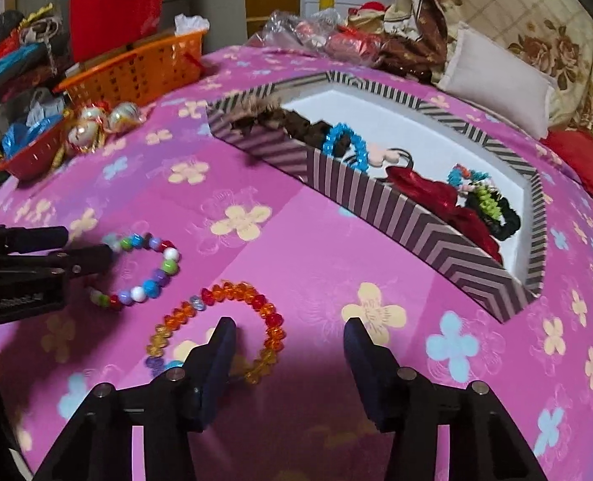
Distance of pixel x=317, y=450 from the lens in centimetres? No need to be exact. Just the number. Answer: 9
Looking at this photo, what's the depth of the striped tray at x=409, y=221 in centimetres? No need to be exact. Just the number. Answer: 15
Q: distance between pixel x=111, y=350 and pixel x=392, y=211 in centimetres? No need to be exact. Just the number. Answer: 19
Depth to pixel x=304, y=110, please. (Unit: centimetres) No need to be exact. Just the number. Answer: 30
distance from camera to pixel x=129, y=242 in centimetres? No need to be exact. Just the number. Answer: 16
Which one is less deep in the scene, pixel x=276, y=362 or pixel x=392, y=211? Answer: pixel x=276, y=362
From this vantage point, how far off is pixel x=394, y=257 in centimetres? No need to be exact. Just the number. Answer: 16
